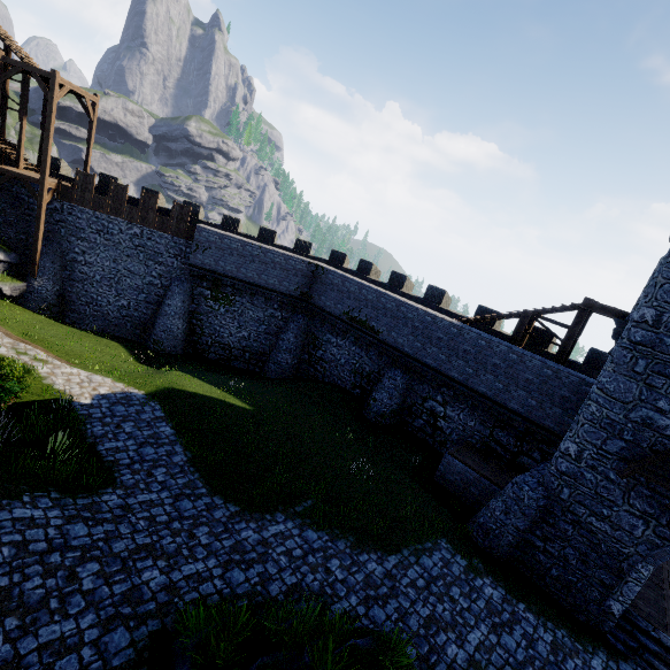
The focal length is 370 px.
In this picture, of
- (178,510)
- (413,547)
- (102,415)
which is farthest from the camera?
(102,415)

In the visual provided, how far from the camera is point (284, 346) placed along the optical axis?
25129 millimetres

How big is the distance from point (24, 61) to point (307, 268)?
68.0ft

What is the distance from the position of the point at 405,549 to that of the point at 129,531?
27.3 feet

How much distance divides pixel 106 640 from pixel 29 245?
1011 inches

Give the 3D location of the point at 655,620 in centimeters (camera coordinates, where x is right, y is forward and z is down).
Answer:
(1076, 1244, 955)

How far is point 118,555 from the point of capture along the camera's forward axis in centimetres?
862

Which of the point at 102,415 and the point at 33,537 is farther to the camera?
the point at 102,415

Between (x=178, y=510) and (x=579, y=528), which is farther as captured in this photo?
(x=579, y=528)

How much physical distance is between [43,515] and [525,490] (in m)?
14.6

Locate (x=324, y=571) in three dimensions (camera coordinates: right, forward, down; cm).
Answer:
(-29, 1046, 671)

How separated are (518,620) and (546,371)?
9.18 meters

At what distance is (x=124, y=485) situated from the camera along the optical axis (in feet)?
35.6

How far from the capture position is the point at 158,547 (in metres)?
9.25

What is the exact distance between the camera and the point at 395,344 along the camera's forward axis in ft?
67.6

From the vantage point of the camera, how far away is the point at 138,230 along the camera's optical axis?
2390 cm

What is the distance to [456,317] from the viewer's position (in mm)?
22467

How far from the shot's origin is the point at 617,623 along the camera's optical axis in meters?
12.2

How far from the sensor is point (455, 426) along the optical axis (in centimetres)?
1896

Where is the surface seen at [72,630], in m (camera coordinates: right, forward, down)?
(-4.99, 7.01, 5.62)

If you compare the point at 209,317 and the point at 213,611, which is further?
the point at 209,317

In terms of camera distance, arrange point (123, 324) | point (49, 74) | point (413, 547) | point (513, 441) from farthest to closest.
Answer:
point (123, 324) > point (49, 74) > point (513, 441) > point (413, 547)

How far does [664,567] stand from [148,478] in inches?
813
